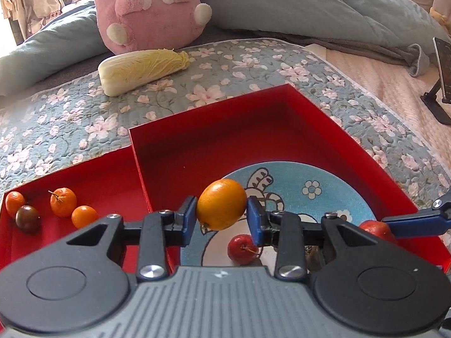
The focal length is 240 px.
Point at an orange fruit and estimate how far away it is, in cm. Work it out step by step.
Pixel: (222, 202)
Edge pixels: (203, 225), (239, 183)
Apparent size = √((239 − 203)² + (225 − 183)²) = 55 px
Physical size ≈ 3.6 cm
Depth = focal length × physical size / apparent size = 240 × 3.6 / 55 = 15.7 cm
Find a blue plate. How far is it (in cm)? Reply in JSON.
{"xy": [306, 191], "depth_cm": 26.2}
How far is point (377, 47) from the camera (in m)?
0.58
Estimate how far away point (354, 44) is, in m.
0.60
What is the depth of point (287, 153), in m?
0.31
